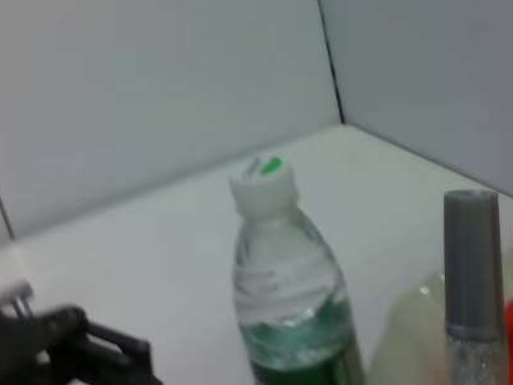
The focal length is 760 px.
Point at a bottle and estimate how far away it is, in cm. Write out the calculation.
Position in the image: (293, 307)
Edges: (234, 302), (343, 281)
Span in pixels = √((343 - 234)² + (302 - 281)²) = 111 px
Physical span ≈ 5.7 cm
Depth = focal length × physical span / span in pixels = 760 × 5.7 / 111 = 39.0 cm
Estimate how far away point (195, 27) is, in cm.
83.8
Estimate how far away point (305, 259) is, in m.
0.380
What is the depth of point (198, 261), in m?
0.684
